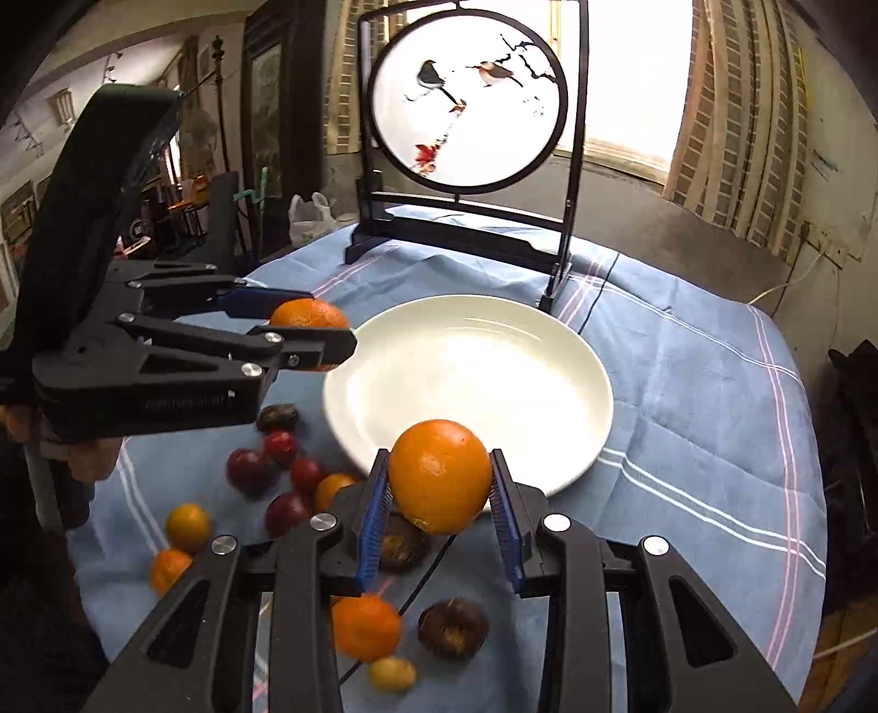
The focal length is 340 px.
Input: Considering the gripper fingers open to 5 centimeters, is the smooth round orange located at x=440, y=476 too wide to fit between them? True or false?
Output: False.
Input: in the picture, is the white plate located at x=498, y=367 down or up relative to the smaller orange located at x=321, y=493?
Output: up
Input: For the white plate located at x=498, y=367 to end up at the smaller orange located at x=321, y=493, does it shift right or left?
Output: left
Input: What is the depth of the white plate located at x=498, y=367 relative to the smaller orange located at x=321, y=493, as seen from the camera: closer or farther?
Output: farther
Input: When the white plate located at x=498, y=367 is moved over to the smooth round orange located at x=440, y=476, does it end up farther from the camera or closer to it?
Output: closer
